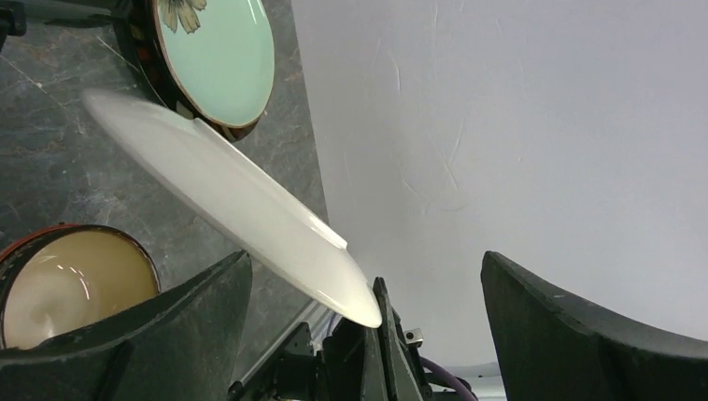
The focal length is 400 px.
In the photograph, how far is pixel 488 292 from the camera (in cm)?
13.4

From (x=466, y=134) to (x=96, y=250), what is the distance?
0.585 metres

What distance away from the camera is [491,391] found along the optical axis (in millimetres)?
437

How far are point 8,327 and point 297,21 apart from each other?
648 millimetres

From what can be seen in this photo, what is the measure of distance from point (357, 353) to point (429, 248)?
1.779ft

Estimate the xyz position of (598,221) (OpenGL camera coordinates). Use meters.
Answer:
(0.425, -0.037, -0.676)

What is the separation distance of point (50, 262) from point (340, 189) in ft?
1.849

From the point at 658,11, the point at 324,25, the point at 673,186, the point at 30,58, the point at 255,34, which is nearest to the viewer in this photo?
the point at 30,58

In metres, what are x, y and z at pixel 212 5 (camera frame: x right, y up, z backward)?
(-0.160, 0.222, -0.470)

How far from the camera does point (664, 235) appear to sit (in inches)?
25.46

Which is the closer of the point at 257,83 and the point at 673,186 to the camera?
the point at 257,83

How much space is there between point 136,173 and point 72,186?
6.4 centimetres

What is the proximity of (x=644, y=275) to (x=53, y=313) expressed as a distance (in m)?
0.821

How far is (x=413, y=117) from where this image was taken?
0.735m

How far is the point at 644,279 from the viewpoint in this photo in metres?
0.676

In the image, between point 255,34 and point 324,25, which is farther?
point 324,25

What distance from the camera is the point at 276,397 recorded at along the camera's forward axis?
582 mm

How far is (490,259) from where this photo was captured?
13.6cm

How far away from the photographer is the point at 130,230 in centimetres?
39.9

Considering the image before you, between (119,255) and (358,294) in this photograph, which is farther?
(119,255)

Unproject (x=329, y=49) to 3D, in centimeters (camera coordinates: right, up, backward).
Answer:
(-4.4, 27.9, -75.3)

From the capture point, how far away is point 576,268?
2.329ft

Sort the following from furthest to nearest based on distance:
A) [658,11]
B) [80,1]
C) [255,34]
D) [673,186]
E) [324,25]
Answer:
[324,25], [673,186], [658,11], [255,34], [80,1]
